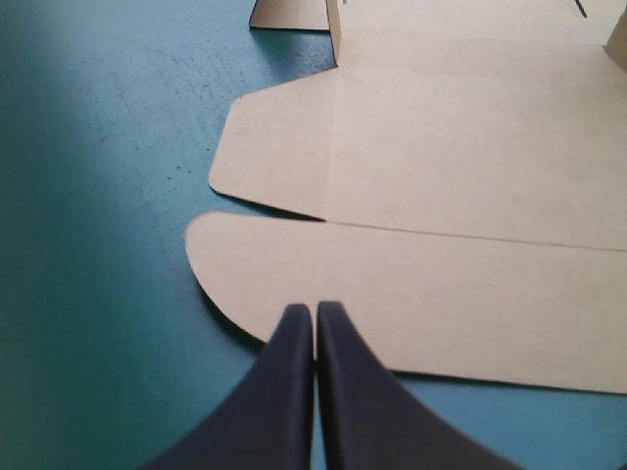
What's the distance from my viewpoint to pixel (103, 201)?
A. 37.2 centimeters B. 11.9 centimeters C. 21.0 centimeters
A
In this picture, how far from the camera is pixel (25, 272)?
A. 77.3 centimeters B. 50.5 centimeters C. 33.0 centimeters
C
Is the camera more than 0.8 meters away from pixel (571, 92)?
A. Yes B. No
B
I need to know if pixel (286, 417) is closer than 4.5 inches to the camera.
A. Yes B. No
A
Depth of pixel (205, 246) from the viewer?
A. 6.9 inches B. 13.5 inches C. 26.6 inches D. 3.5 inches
B
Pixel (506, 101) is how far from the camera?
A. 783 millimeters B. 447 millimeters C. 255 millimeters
B
